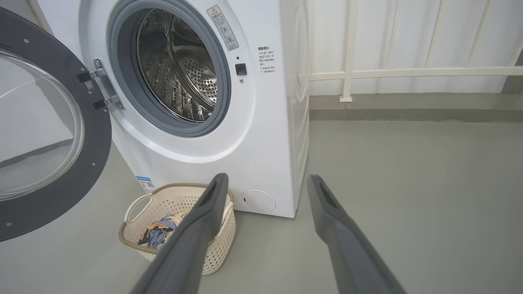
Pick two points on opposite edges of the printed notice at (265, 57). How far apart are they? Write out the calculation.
Real size ≈ 4.6 cm
Opposite edges: (265, 46), (267, 72)
Apparent size = sqrt((267 - 265)^2 + (72 - 46)^2) = 26 px
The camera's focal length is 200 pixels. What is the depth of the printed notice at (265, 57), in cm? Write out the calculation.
Distance = focal length * real size / apparent size = 200 * 4.6 / 26 = 35.4 cm
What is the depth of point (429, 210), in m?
0.585
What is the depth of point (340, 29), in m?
1.039
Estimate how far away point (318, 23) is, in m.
1.059
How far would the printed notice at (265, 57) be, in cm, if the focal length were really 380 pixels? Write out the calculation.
Distance = focal length * real size / apparent size = 380 * 4.6 / 26 = 67.2 cm
